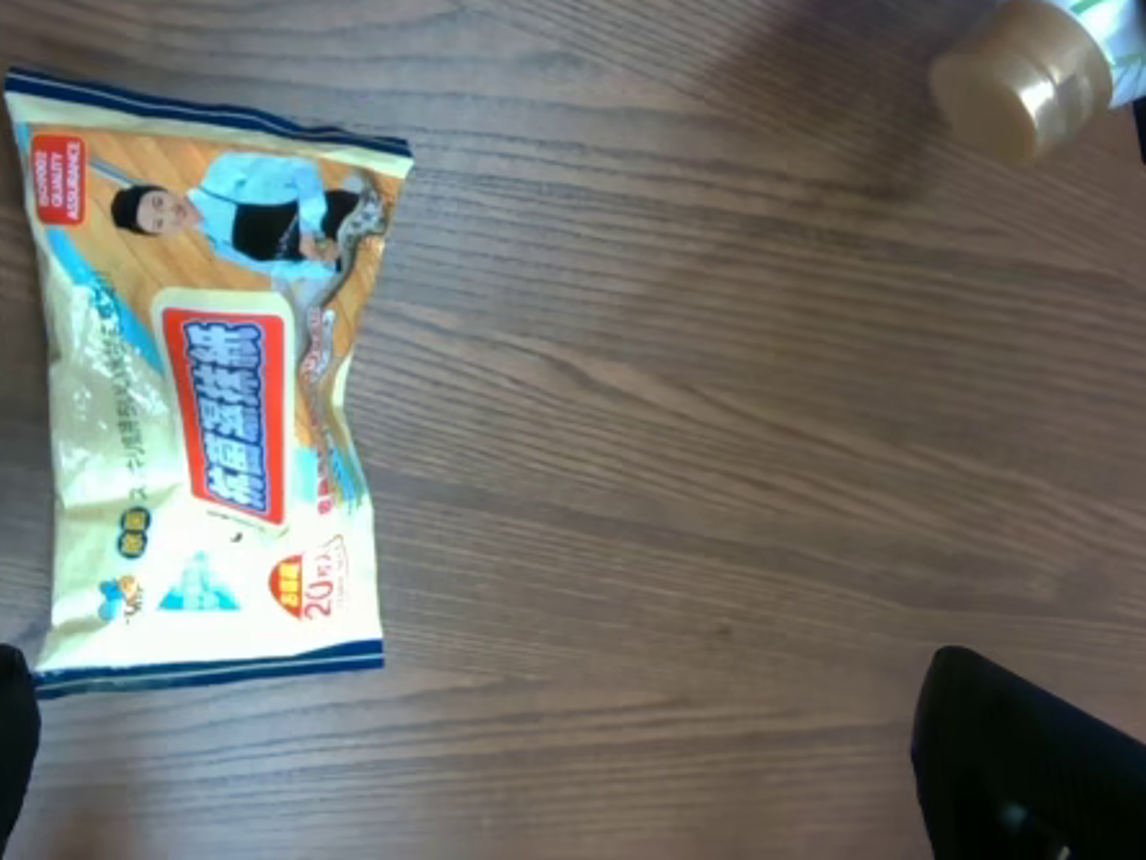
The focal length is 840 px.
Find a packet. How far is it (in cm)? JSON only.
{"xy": [207, 210], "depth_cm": 27.9}
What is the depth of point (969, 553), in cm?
48.6
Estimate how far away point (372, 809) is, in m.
0.407
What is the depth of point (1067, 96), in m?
0.262
